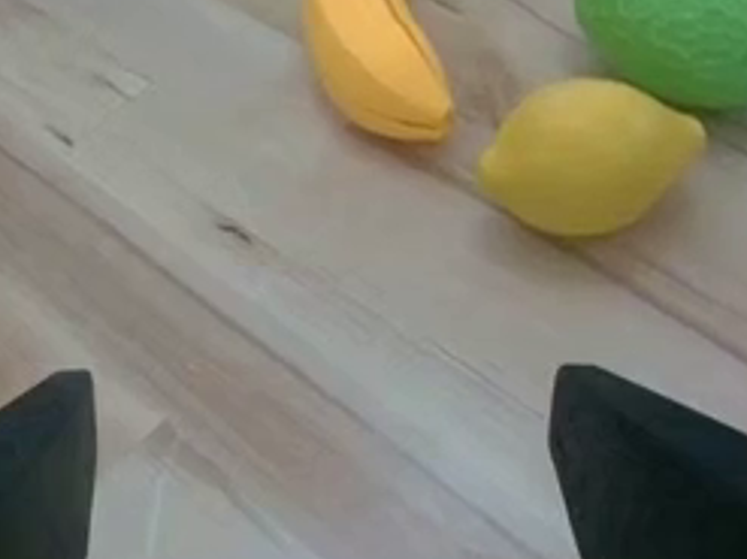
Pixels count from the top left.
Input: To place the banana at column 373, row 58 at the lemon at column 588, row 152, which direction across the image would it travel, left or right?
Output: right
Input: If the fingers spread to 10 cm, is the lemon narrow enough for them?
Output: yes
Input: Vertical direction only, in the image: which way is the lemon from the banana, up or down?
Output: down
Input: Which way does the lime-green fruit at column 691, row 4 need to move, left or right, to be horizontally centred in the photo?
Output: left
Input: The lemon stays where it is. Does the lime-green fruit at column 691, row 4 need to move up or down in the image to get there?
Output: down
